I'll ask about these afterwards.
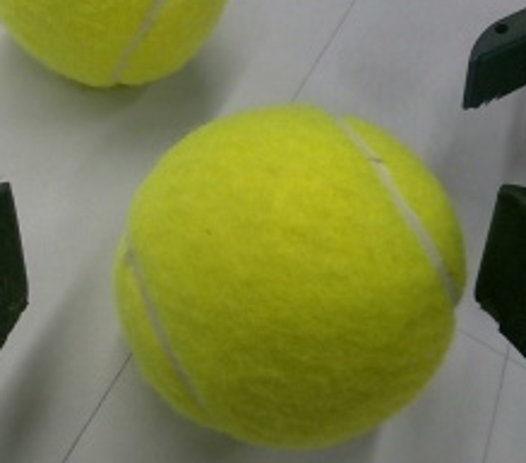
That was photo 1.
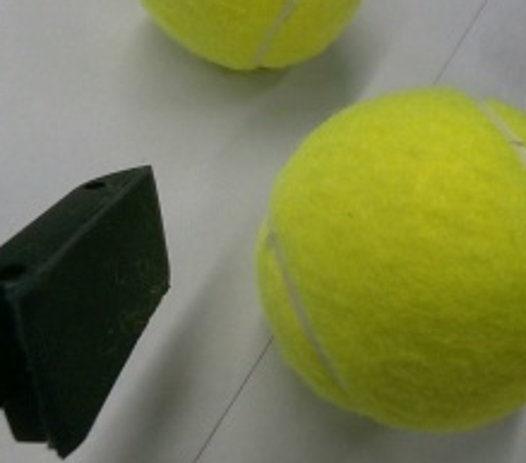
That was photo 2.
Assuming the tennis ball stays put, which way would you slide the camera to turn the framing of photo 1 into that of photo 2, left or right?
Left

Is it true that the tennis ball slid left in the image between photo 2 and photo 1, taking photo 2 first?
Yes

